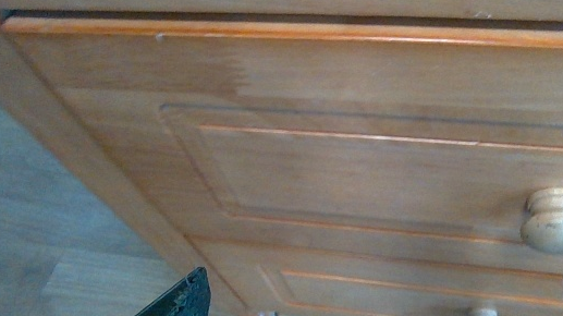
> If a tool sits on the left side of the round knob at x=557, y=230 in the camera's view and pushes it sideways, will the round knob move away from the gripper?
Yes.
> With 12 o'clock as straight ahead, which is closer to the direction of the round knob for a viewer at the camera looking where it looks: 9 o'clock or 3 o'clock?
3 o'clock.
